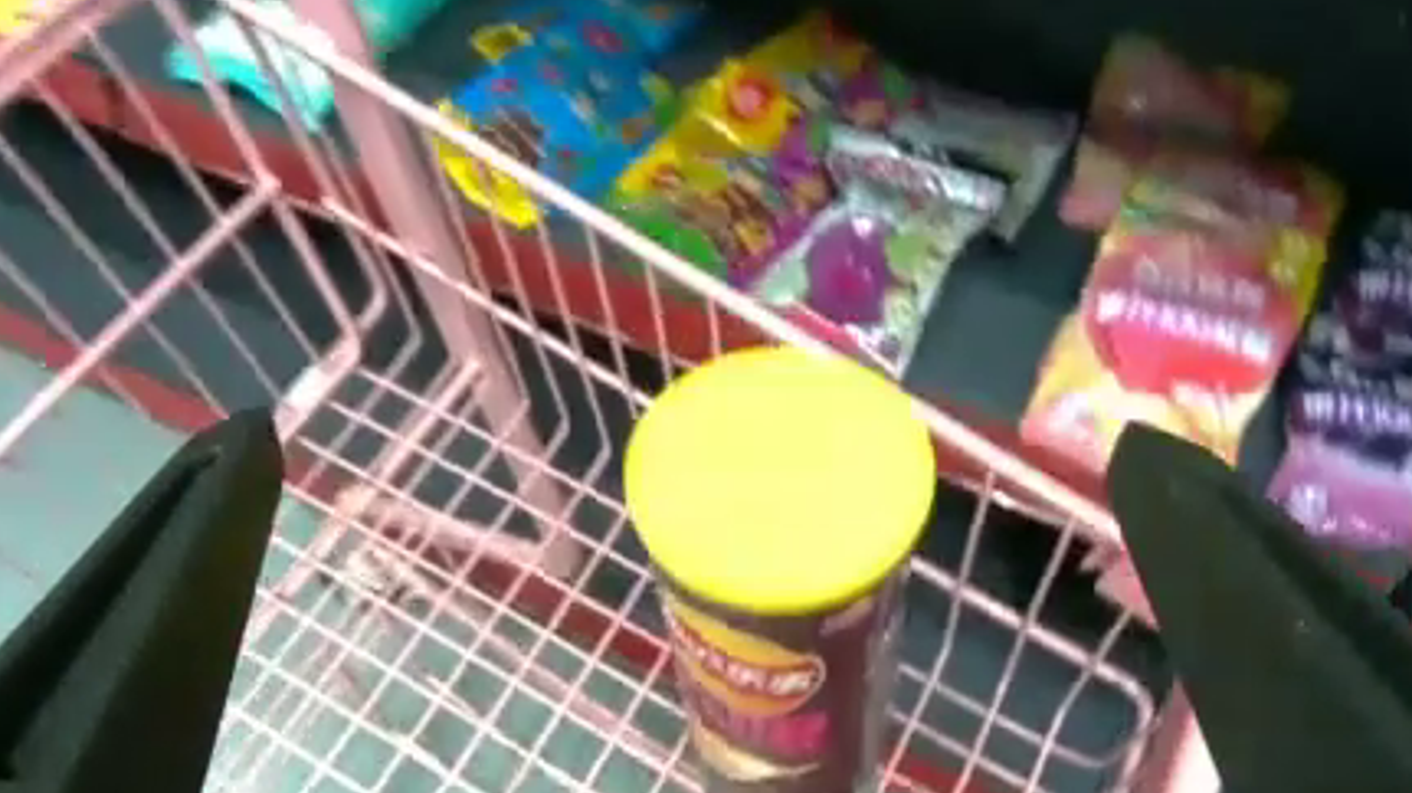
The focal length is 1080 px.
Question: Along the viewing direction, how far away is the round yellow plastic lid?
[1] 49 inches
[2] 28 inches
[3] 16 inches
[4] 9 inches
Answer: [4]

Question: Looking at the picture, what's the actual width of the round yellow plastic lid?
[1] 1 inch
[2] 3 inches
Answer: [2]

